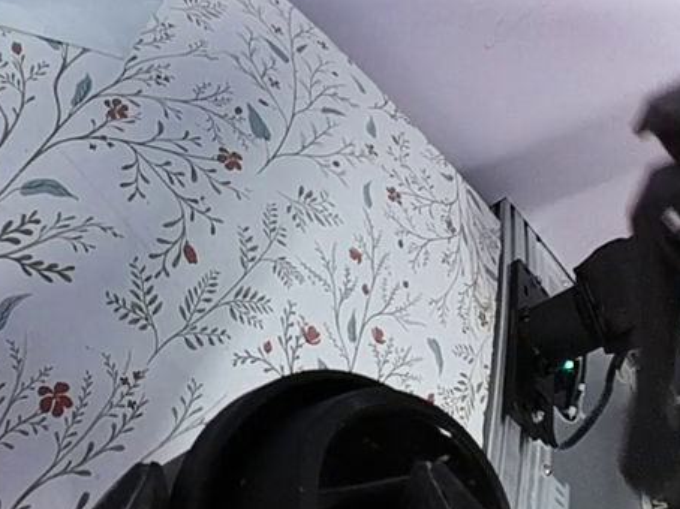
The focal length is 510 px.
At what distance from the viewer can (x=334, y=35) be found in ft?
1.74

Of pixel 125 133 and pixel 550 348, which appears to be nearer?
pixel 125 133

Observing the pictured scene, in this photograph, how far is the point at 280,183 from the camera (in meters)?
0.32

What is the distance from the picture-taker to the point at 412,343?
0.34m

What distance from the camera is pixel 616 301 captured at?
0.36m

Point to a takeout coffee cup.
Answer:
(336, 479)

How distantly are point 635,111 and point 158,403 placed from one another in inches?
23.09

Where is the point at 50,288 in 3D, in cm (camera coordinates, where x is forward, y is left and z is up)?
(18.5, 11.8, -1.5)

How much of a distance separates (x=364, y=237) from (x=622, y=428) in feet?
1.50

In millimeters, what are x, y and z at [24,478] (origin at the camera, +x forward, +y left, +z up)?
(144, 108, -81)

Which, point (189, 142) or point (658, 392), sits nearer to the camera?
point (658, 392)

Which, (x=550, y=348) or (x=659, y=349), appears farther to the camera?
(x=550, y=348)

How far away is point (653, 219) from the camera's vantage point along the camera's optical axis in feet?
0.40

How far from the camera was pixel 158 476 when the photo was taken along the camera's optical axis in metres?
0.09

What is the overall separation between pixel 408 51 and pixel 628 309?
0.35 metres

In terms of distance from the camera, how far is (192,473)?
83mm

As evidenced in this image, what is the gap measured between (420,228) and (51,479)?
336 millimetres

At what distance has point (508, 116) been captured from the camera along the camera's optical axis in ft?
1.84
